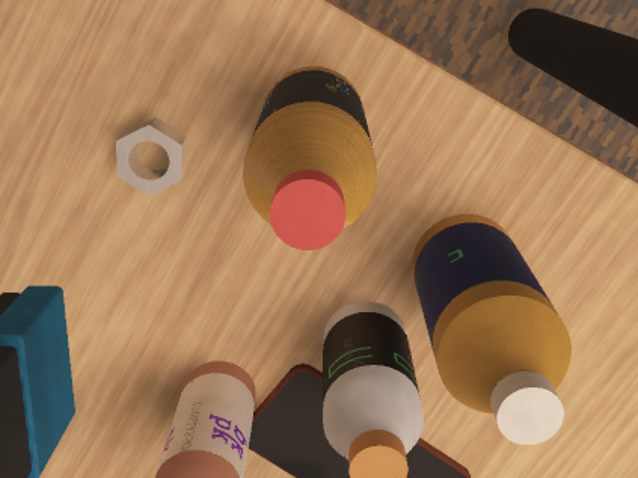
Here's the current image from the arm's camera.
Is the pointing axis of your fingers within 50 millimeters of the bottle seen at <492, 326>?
No
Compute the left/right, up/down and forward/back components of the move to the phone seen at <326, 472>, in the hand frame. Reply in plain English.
Go 18 millimeters left, 294 millimeters down and 334 millimeters forward.
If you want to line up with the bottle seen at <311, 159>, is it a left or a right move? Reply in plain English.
Left for the bottle seen at <311, 159>.
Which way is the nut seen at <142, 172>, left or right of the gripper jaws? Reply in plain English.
Hmm, left.
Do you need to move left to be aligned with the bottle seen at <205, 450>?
Yes
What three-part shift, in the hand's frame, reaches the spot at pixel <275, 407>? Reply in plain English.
53 millimeters left, 241 millimeters down and 333 millimeters forward.
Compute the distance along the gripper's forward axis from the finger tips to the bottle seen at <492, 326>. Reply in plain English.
That'd be 216 millimeters.
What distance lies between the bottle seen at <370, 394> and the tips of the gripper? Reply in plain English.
approx 296 millimeters
